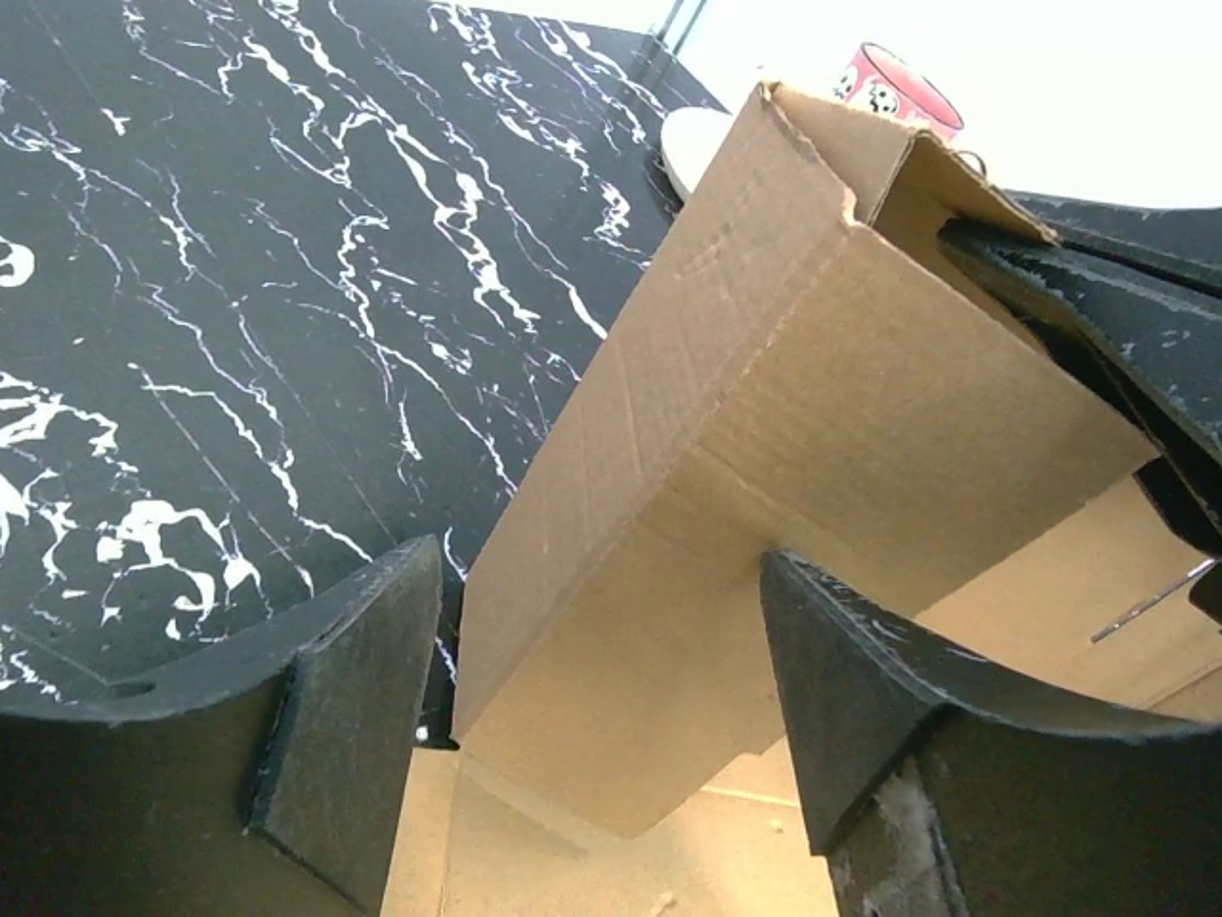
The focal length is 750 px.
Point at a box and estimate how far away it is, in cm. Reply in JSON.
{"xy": [804, 386], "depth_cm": 12.7}
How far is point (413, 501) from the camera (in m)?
0.268
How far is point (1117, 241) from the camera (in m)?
0.117
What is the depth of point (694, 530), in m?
0.149
